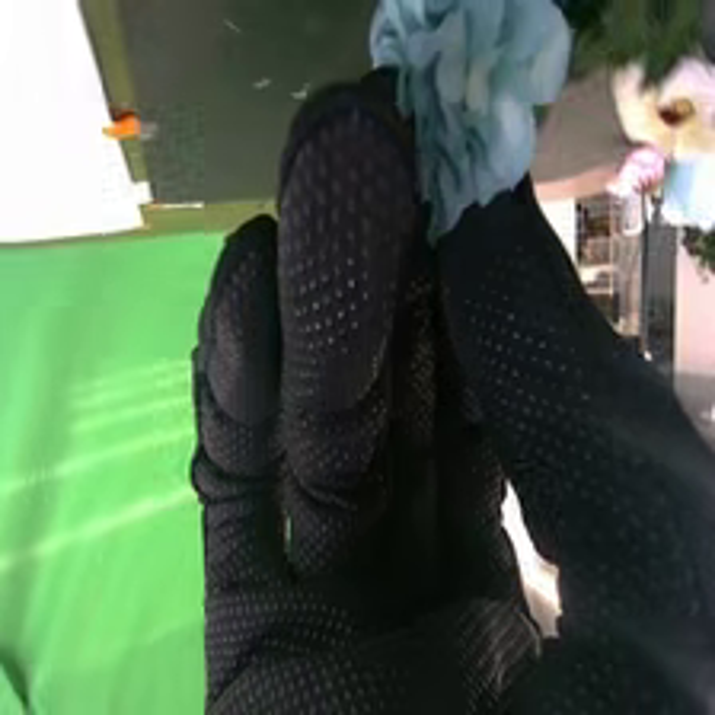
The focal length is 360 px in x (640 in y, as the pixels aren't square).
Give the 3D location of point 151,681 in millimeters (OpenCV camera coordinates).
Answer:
(-657, 577, 1122)

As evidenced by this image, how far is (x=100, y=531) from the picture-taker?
41.22 inches

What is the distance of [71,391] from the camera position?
1.007 meters

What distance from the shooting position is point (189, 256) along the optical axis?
1.090 metres

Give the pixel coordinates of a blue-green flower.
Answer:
[477, 87]

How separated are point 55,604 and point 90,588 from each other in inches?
3.18

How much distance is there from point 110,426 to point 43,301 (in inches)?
9.81

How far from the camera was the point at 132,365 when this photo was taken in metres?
1.056

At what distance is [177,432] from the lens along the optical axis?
3.630 ft

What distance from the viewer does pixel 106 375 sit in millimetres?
1035

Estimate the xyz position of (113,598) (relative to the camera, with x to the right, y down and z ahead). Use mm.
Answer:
(-740, 409, 1068)

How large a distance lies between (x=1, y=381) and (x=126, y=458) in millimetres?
306

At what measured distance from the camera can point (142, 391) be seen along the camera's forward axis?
3.505ft

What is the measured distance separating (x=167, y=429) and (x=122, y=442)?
121 mm

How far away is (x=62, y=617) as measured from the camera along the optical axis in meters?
1.016
